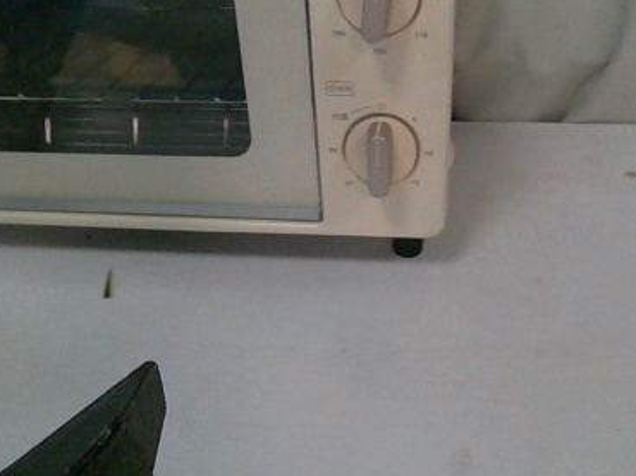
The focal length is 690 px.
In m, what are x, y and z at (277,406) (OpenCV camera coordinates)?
(-0.017, 0.073, 0.300)

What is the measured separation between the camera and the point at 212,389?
0.31m

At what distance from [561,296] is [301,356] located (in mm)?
141

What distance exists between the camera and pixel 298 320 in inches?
13.66

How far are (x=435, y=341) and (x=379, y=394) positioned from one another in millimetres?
44

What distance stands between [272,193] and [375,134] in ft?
0.22

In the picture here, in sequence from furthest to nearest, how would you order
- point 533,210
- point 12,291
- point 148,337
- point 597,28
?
point 597,28 → point 533,210 → point 12,291 → point 148,337

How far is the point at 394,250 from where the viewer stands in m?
0.39

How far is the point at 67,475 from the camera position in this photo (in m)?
0.08

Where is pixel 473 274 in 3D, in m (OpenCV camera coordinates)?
(0.086, 0.020, 0.373)

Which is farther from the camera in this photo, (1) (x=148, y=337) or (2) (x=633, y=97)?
(2) (x=633, y=97)

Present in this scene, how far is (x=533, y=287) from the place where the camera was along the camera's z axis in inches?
14.20

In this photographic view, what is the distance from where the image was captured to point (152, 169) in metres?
0.36

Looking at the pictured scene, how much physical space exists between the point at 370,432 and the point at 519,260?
151 millimetres

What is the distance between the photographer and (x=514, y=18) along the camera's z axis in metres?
0.48

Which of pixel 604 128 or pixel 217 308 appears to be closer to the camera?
pixel 217 308

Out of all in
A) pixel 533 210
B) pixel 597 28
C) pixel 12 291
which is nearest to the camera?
pixel 12 291

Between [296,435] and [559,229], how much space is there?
21.6 centimetres

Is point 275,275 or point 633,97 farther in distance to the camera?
point 633,97

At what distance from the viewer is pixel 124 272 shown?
0.39 meters

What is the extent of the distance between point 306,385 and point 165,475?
0.231ft

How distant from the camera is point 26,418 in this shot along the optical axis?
303mm

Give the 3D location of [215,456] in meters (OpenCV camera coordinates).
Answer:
(-0.041, 0.088, 0.280)
